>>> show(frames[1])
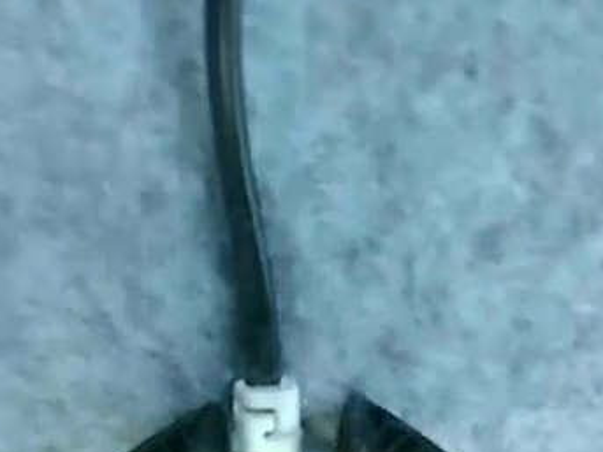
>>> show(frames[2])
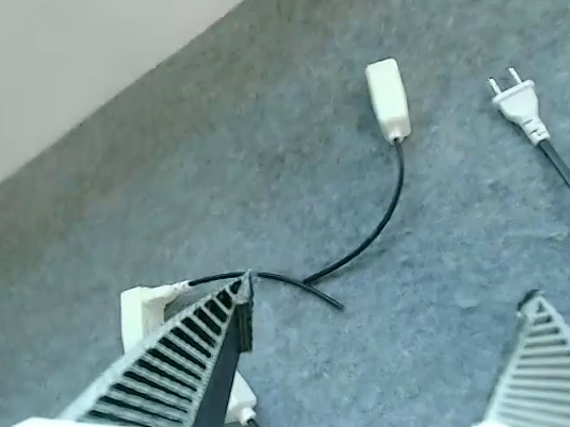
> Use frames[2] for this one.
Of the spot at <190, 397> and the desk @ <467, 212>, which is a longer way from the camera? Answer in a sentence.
Between the desk @ <467, 212> and the spot at <190, 397>, the one that lies farther from the camera is the desk @ <467, 212>.
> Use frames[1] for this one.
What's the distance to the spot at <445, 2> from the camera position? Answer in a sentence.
The z-distance from the camera to the spot at <445, 2> is 0.105 m.
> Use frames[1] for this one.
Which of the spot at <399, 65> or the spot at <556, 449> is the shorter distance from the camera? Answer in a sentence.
Looking at the spot at <399, 65> and the spot at <556, 449>, the camera sits closer to the spot at <399, 65>.
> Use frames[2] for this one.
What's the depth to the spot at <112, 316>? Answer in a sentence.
Measured from the camera, the spot at <112, 316> is 0.408 m away.
